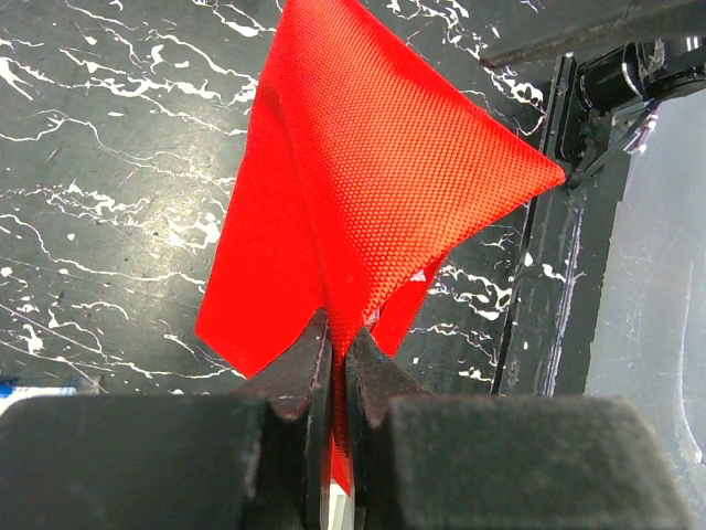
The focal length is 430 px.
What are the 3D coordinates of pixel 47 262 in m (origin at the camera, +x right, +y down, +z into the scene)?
(-0.222, -0.004, 0.321)

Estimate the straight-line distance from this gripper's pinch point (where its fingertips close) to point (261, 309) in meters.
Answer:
0.029

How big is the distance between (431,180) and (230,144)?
0.300 m

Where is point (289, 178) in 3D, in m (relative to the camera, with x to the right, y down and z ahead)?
(-0.018, -0.029, 0.139)

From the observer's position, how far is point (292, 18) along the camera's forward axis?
0.153 meters

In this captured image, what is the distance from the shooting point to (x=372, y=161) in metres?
0.115

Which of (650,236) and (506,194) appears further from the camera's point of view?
(650,236)

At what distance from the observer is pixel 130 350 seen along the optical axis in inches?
13.29

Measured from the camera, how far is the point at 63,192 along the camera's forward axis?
32.6cm

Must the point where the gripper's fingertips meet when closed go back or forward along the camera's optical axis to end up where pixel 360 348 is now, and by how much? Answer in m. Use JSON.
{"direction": "back", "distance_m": 0.041}

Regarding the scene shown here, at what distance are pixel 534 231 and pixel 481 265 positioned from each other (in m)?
0.083

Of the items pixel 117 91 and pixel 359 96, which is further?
pixel 117 91

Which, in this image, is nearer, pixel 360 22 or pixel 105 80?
pixel 360 22

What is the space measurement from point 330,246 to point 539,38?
104 millimetres

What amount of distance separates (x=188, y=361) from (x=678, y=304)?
60.8 cm

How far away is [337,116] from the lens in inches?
4.94

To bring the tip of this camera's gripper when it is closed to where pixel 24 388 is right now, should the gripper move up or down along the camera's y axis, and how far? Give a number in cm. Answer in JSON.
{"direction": "down", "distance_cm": 6.5}

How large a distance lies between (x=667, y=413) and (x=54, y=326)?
687mm

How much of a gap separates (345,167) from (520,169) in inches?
1.77

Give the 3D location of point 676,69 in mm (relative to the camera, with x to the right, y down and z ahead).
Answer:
(311, -186, 401)

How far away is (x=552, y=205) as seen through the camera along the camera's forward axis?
493mm

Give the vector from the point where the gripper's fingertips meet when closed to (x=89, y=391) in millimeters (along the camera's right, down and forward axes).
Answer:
(-187, 72, 167)

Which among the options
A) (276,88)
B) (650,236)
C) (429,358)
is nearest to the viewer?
(276,88)

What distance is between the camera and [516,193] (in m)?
0.106

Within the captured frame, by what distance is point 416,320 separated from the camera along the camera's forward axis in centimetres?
42.6

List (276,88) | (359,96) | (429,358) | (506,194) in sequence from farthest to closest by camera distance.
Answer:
(429,358)
(276,88)
(359,96)
(506,194)

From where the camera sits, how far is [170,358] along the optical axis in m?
0.347
